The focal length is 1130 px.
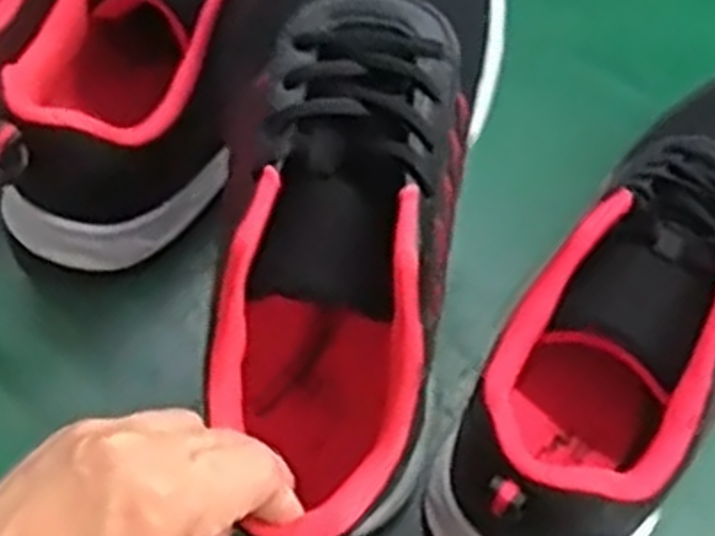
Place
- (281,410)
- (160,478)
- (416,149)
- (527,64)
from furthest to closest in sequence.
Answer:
(527,64) > (281,410) > (416,149) > (160,478)

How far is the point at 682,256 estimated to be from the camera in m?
0.446

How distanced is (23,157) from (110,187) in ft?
0.139

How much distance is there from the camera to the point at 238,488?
33.8 centimetres

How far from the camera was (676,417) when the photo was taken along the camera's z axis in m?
0.406

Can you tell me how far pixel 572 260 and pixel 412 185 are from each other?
0.286ft

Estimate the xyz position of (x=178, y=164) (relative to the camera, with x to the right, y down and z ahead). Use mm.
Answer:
(-78, -45, 488)

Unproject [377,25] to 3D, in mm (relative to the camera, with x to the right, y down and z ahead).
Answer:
(7, -84, 391)

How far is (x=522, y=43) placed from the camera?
1.766 feet

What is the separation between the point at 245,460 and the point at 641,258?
18.9 cm

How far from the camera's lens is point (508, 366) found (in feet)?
1.379

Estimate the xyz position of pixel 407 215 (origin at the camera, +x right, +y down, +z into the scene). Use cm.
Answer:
(1.6, -1.7, 36.4)

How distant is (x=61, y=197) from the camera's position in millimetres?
468

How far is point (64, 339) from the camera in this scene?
20.59 inches

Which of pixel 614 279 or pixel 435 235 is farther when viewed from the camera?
pixel 614 279

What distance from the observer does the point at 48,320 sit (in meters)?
0.519

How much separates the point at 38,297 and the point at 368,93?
213 millimetres

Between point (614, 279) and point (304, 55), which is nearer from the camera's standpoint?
point (304, 55)

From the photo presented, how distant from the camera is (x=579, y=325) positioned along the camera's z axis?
442 mm

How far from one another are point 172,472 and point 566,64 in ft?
0.997

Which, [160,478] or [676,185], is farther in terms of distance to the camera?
[676,185]

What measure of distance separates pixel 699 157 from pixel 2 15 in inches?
12.24

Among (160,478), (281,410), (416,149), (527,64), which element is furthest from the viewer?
(527,64)
